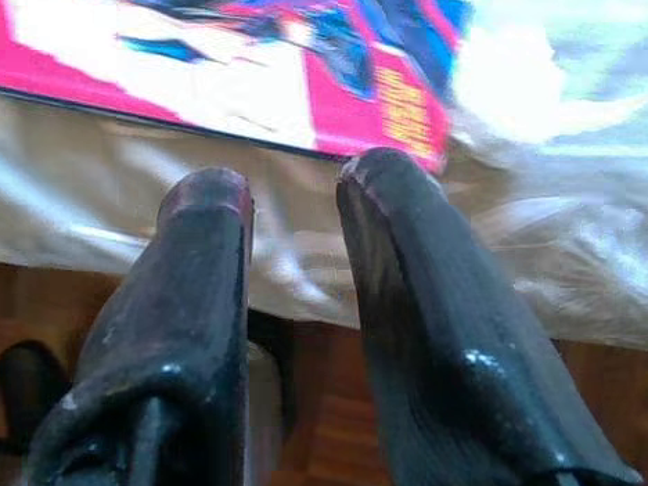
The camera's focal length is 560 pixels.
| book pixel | (209, 21) |
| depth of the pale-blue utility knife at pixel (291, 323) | not in frame |
